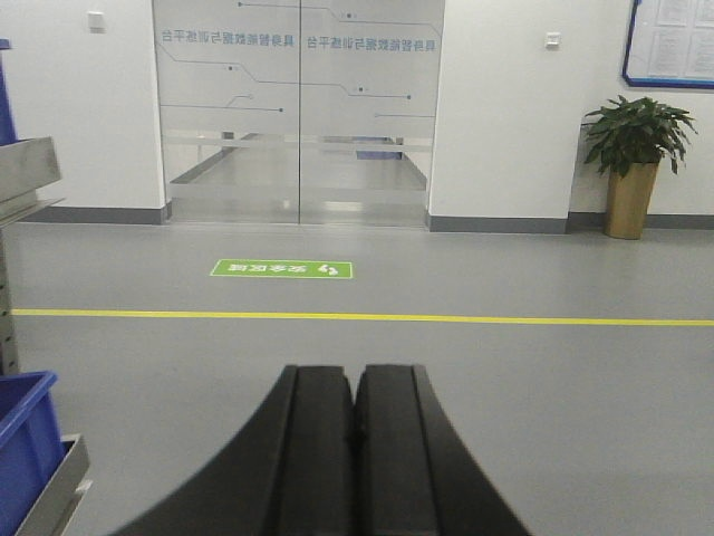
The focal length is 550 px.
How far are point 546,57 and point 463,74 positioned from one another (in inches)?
20.99

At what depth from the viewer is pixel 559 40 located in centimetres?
354.1

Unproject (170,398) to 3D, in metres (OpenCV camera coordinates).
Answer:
(-0.570, 0.500, 1.796)

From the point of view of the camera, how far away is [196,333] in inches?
88.65

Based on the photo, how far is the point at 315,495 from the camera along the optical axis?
0.276ft

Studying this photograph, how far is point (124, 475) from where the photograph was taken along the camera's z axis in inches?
57.17

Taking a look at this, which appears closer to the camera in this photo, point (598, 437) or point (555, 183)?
point (598, 437)

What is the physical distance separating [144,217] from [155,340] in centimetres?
179.2

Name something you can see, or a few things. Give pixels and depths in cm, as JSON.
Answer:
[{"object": "blue-framed notice board", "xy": [669, 46], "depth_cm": 375.8}, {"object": "blue bin", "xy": [22, 437], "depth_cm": 84.6}, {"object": "metal rack", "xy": [28, 180], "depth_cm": 80.4}]

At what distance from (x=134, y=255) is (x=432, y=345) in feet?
6.12

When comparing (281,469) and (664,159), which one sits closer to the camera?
(281,469)

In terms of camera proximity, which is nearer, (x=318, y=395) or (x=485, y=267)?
(x=318, y=395)

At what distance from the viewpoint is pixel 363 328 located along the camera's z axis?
2.33 metres

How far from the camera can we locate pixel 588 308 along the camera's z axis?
8.559ft

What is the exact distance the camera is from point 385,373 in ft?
0.39

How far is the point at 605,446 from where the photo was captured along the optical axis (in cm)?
162.1

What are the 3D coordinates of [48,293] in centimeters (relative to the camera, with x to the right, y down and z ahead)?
(-139.9, 22.9, 260.5)

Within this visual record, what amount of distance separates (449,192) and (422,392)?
3758 mm
